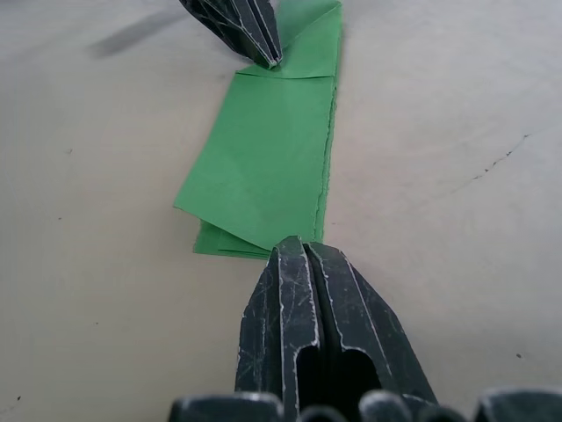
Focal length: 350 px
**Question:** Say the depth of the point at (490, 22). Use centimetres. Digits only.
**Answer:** 13.6

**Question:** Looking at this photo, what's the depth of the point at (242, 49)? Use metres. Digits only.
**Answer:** 0.140

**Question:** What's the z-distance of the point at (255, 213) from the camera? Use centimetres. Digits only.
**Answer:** 11.1

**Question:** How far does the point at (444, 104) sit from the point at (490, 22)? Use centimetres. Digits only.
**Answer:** 4.8

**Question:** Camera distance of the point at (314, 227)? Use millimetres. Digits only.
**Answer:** 106

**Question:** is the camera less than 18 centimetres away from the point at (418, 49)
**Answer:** Yep

